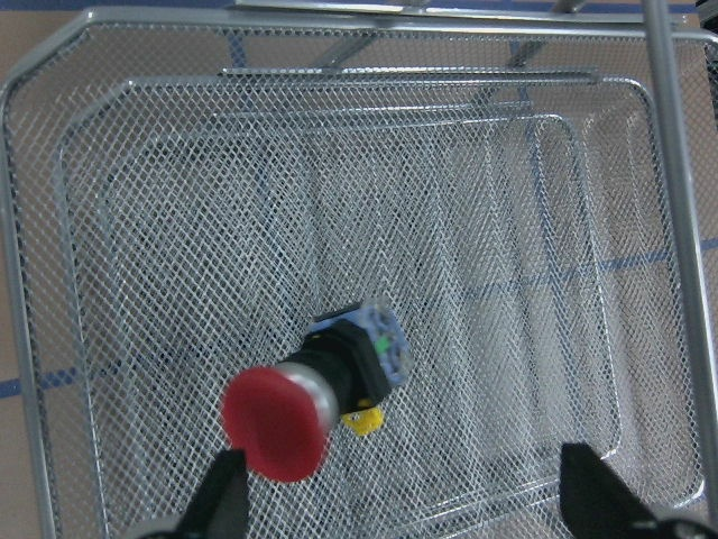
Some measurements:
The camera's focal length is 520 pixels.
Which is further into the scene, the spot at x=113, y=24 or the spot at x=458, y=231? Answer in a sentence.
The spot at x=458, y=231 lies farther out.
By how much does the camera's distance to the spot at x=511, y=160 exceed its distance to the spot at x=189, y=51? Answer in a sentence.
That's about 165 millimetres.
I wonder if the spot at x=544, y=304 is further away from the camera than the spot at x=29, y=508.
Yes.
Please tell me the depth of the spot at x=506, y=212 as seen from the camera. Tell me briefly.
Around 394 millimetres.
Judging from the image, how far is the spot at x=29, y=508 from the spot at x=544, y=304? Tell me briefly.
Roughly 368 millimetres.
